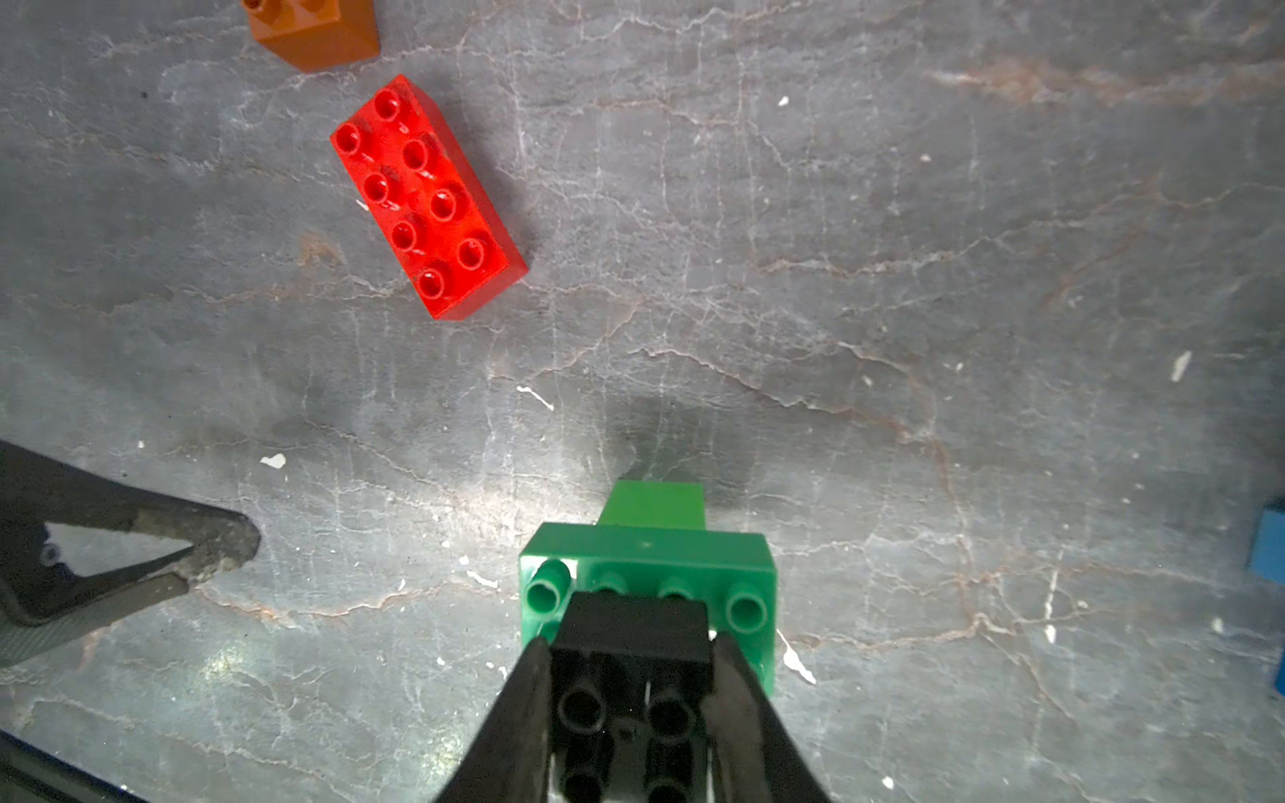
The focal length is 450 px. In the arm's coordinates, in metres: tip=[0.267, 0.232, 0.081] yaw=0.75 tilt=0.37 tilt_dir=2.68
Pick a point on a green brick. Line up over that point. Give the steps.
Green brick: at (609, 556)
Spot straight below the gripper: (632, 656)
Offset right in the picture ~ -0.008 m
Offset up in the picture ~ 0.012 m
Picture right, in the arm's axes = (cos(yaw), sin(yaw)) = (cos(0.75), sin(0.75)) = (0.732, 0.682)
Picture up, in the arm's axes = (-sin(yaw), cos(yaw)) = (-0.682, 0.732)
Move = offset right * picture right + offset up * picture up = -0.008 * (0.732, 0.682) + 0.012 * (-0.682, 0.732) = (-0.014, 0.003) m
Goal = tip + move = (0.267, 0.232) + (-0.014, 0.003) = (0.253, 0.235) m
Distance to move = sqrt((-0.014)**2 + 0.003**2) = 0.014 m
Already lined up (within 0.02 m)? 0.014 < 0.02, so yes
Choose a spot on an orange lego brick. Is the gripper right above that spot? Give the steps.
Orange lego brick: at (318, 35)
Spot straight below the gripper: (632, 656)
Offset right in the picture ~ -0.109 m
Offset up in the picture ~ 0.152 m
Picture right, in the arm's axes = (cos(yaw), sin(yaw)) = (cos(0.75), sin(0.75)) = (0.732, 0.682)
Picture up, in the arm's axes = (-sin(yaw), cos(yaw)) = (-0.682, 0.732)
Move = offset right * picture right + offset up * picture up = -0.109 * (0.732, 0.682) + 0.152 * (-0.682, 0.732) = (-0.183, 0.037) m
Goal = tip + move = (0.267, 0.232) + (-0.183, 0.037) = (0.084, 0.269) m
Distance to move = sqrt((-0.183)**2 + 0.037**2) = 0.187 m
Lined up (within 0.02 m)? 0.187 >= 0.02, so no
